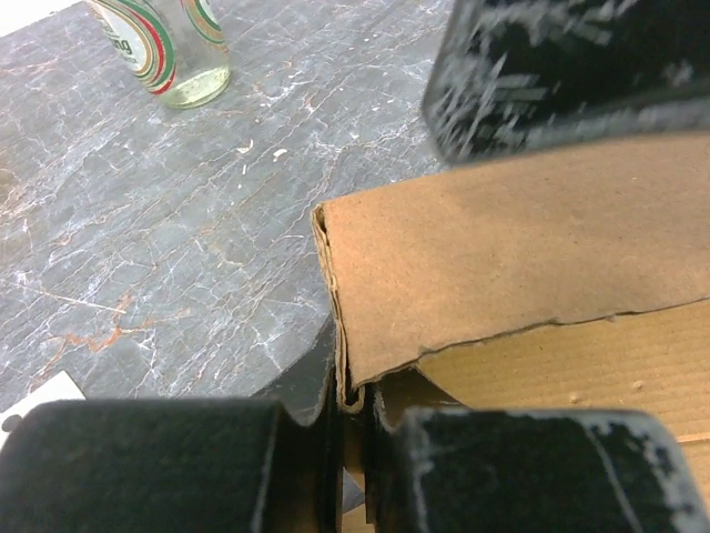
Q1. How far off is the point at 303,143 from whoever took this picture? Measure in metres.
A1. I'd say 0.260 metres.

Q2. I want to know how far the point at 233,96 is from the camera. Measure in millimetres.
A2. 299 millimetres, roughly.

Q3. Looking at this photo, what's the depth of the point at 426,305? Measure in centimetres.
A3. The depth is 8.5 centimetres.

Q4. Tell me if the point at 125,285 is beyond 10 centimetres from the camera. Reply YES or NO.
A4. YES

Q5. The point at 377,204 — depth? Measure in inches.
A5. Around 4.1 inches.

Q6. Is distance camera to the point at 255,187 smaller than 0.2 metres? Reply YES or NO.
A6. NO

